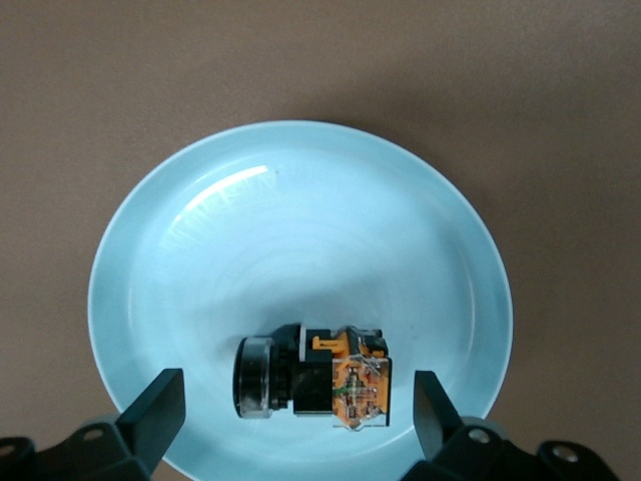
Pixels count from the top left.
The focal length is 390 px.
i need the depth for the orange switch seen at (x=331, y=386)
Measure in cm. Maybe 16.1 cm.
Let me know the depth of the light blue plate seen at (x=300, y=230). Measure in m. Roughly 0.175 m from the viewpoint.
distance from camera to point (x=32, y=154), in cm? It's roughly 17.4 cm from the lens.
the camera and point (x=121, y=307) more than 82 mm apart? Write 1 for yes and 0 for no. 1
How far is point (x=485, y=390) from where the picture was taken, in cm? Depth: 17.3 cm.
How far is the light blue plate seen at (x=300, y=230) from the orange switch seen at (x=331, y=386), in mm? I get 68 mm.
